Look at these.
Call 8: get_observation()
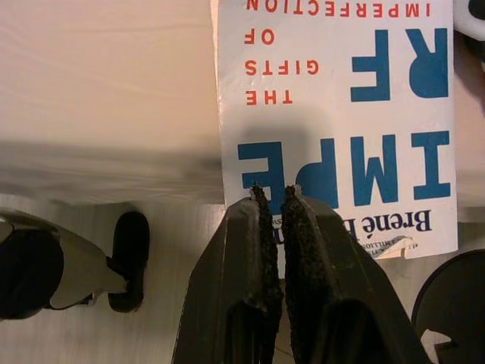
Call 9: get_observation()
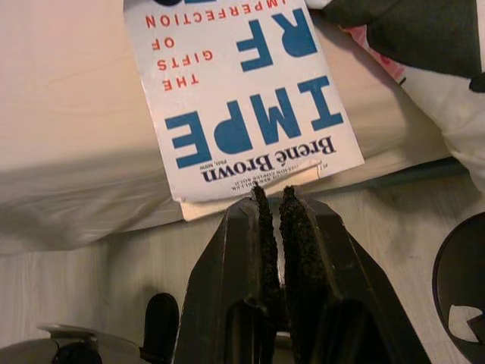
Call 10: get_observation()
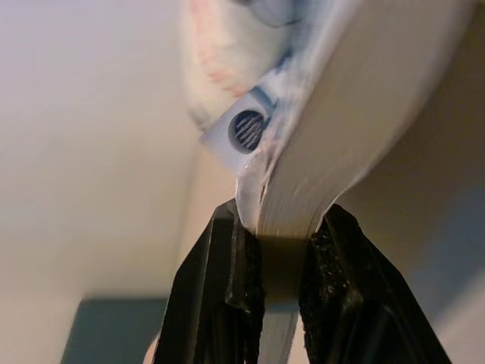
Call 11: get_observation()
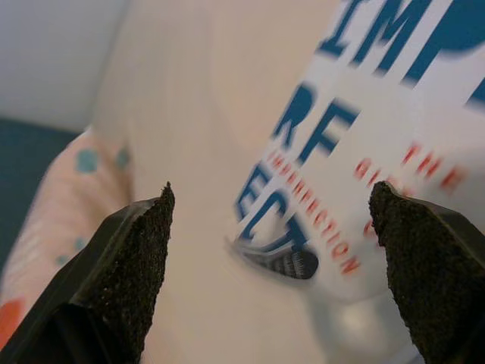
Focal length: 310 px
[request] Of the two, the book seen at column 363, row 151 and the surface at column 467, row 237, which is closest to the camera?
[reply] The surface at column 467, row 237
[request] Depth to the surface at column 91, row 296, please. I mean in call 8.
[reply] 0.481 meters
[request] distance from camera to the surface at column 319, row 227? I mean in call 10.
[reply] 0.070 meters
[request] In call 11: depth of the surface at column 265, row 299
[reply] 0.169 meters
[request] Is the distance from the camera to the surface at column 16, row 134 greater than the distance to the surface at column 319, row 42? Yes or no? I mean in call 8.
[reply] Yes
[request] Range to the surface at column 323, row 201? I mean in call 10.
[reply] 0.067 meters
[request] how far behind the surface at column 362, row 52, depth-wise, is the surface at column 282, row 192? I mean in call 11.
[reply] 0.030 meters
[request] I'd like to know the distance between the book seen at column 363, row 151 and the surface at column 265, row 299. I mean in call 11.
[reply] 0.095 meters
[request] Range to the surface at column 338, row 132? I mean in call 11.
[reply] 0.144 meters
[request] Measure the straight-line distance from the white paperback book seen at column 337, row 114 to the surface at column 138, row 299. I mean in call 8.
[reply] 0.614 meters
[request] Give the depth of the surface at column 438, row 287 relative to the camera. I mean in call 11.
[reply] 0.070 meters
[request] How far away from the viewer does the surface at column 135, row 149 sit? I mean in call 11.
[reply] 0.430 meters
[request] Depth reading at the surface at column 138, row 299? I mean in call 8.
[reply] 0.640 meters
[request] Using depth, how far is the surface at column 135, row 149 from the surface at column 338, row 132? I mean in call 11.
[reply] 0.347 meters
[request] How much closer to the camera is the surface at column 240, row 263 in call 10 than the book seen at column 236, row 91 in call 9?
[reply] 0.177 meters
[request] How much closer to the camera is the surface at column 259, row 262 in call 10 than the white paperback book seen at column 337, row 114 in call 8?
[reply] 0.105 meters
